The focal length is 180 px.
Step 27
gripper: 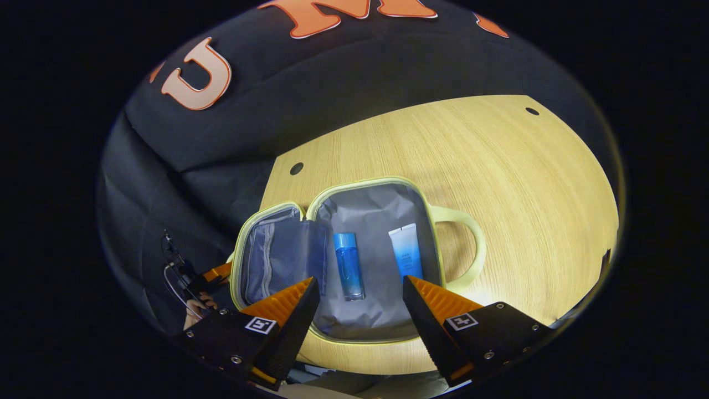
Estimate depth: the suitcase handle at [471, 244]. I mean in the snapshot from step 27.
25.2 cm
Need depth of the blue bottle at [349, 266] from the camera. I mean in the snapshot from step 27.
28.8 cm
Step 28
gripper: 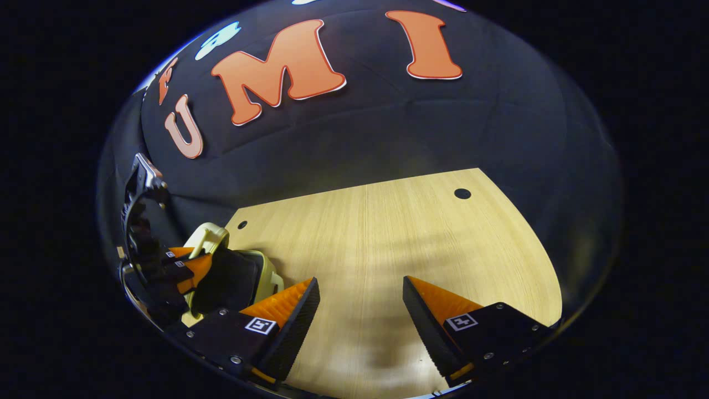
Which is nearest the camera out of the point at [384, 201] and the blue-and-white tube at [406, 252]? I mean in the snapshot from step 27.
the blue-and-white tube at [406, 252]
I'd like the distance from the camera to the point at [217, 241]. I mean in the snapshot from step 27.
62.4 cm
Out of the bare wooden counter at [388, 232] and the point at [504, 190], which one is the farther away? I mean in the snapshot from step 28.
the point at [504, 190]
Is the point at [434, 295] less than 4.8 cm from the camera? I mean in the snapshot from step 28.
no
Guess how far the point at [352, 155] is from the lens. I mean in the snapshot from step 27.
48.0 cm
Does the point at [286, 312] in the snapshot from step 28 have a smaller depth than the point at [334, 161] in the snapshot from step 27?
yes
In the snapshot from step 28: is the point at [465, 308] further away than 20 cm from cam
no
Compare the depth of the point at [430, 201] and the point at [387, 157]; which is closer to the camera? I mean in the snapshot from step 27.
the point at [430, 201]
